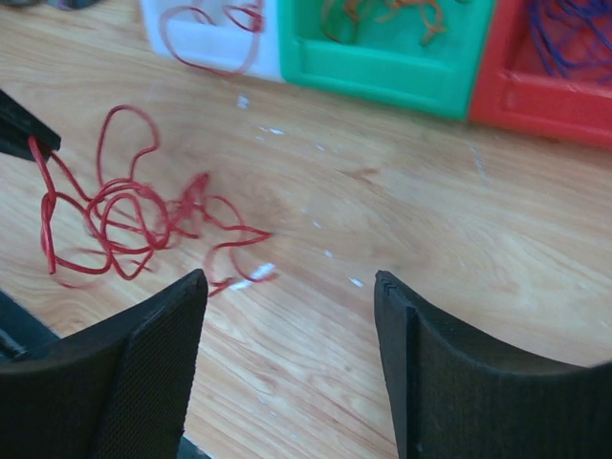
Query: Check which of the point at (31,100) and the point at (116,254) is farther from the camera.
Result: The farther one is the point at (31,100).
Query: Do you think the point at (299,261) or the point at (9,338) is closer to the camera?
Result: Pretty sure it's the point at (299,261).
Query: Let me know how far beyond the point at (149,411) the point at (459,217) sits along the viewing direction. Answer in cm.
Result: Depth difference is 14.8 cm.
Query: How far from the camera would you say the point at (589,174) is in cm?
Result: Approximately 22.4 cm.
